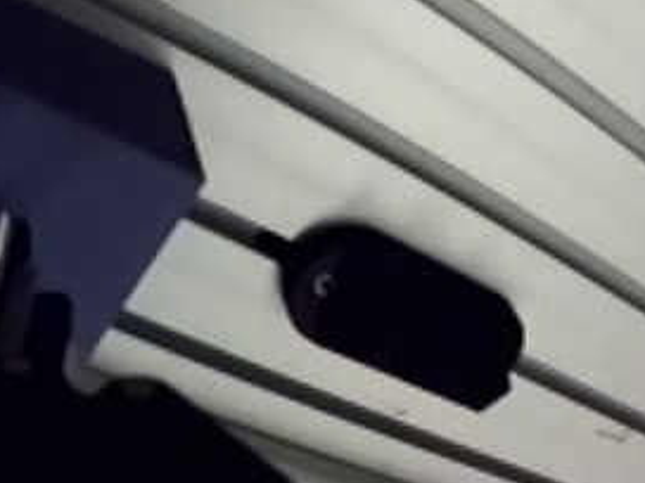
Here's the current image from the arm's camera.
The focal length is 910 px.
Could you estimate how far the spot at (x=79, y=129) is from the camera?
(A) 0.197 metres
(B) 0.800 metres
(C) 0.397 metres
A

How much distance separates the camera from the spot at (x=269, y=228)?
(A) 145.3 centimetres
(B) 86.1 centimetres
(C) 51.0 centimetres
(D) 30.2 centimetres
D

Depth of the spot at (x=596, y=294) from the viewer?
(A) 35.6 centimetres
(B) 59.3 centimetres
A

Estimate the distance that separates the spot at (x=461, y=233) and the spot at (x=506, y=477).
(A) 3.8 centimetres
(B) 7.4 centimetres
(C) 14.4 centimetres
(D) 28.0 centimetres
C

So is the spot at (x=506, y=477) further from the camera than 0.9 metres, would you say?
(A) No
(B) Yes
A

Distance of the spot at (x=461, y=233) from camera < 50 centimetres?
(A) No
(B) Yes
B

